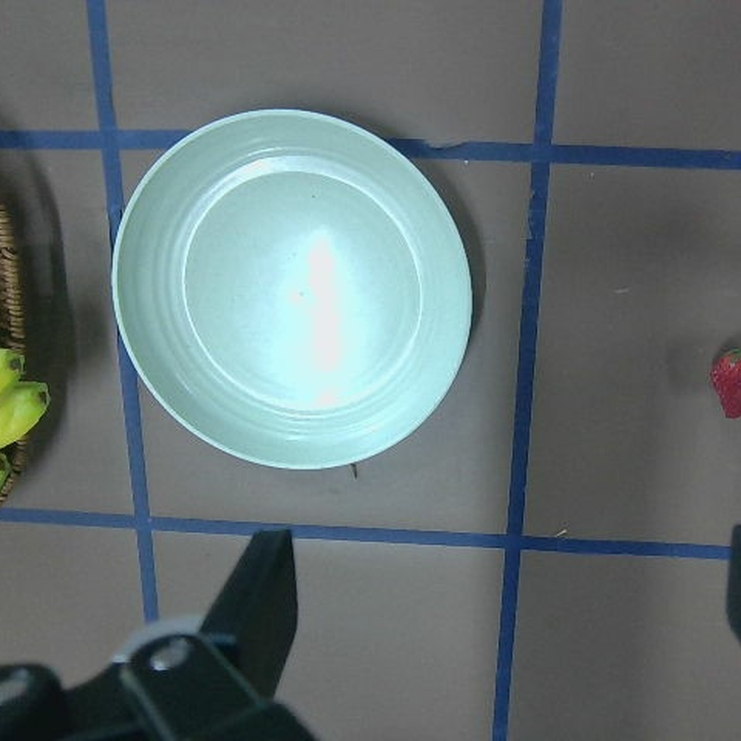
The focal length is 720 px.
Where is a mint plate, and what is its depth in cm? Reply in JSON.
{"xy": [153, 372], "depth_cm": 41.2}
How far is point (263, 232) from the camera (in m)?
0.405
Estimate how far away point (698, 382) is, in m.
0.425
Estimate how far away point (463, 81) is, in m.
0.383
